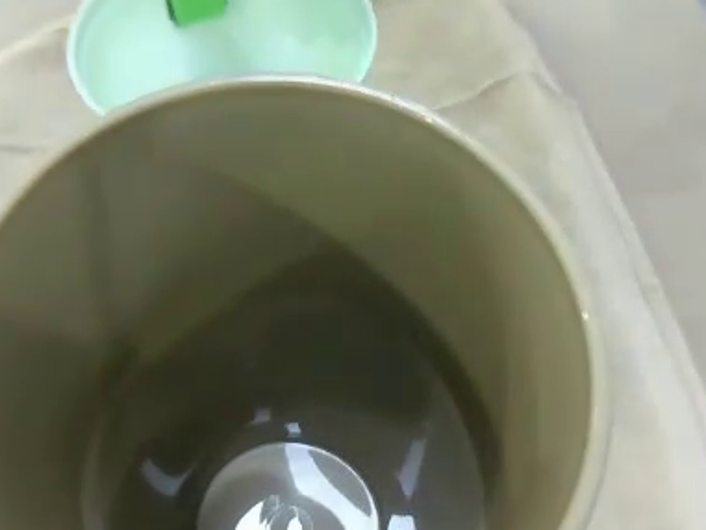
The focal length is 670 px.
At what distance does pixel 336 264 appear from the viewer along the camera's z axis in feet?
0.456

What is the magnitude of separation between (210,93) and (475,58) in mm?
254

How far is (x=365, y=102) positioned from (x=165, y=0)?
19.7cm

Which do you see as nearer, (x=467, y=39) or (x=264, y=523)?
(x=264, y=523)

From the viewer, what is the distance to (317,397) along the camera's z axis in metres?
0.156

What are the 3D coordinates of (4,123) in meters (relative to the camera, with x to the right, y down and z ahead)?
(-0.193, -0.081, 0.336)

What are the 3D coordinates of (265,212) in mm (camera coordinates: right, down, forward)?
(-17, -10, 130)

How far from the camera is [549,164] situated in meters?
0.295

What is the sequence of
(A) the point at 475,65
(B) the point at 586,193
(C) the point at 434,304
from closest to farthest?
1. (C) the point at 434,304
2. (B) the point at 586,193
3. (A) the point at 475,65

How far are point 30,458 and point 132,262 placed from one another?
42 millimetres

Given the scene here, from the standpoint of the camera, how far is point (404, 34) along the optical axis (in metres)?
0.353

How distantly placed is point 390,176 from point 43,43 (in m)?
0.330

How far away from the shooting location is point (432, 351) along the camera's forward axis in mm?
141

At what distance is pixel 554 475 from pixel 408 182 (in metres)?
0.056

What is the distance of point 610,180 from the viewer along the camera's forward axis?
12.42 inches

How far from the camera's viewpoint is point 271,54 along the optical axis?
284 mm

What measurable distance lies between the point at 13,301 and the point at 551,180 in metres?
0.242

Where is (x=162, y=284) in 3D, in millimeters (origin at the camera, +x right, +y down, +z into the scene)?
(-39, 4, 133)

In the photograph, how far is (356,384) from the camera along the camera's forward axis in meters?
0.152

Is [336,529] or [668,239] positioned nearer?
[336,529]

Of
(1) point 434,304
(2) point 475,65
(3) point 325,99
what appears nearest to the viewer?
(3) point 325,99

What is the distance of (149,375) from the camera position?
14.2cm

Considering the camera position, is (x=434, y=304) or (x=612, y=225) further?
(x=612, y=225)
